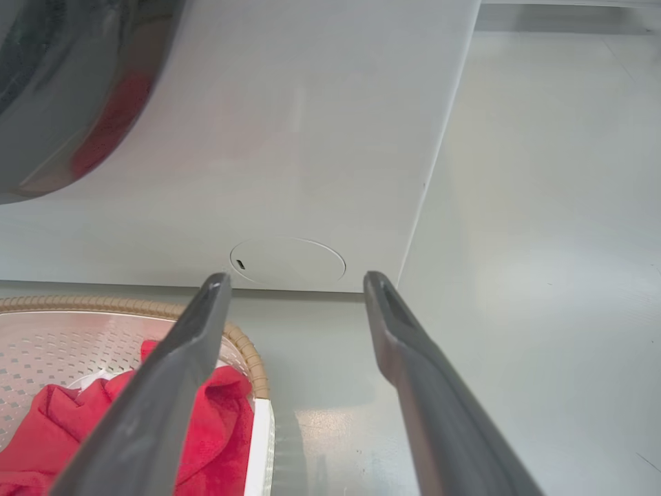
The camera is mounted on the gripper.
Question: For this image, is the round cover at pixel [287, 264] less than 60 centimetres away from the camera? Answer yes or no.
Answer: Yes.

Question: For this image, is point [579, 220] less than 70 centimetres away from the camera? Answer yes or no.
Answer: Yes.

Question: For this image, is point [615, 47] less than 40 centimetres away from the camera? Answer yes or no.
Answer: No.

